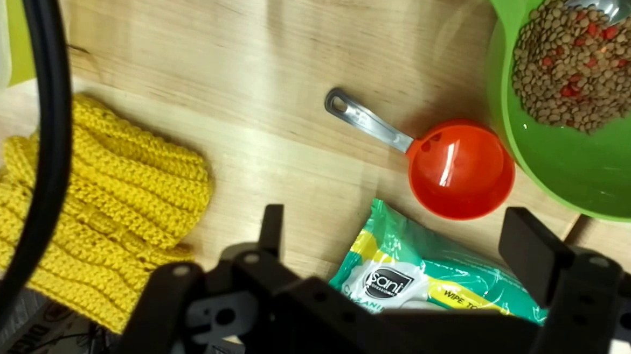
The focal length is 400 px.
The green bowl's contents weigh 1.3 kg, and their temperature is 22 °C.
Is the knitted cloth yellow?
Yes, it is yellow.
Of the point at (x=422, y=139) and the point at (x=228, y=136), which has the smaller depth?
The point at (x=422, y=139).
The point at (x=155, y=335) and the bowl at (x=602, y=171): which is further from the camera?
The bowl at (x=602, y=171).
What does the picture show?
A black gripper is over a wooden surface with a yellow knitted cloth, a red measuring cup, a green packet of wipes and a green bowl holding small brown pieces.
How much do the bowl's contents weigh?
The bowl's contents weigh 1.3 kg.
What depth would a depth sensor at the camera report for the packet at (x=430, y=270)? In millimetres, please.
306 mm.
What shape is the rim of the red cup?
Round, like a circle.
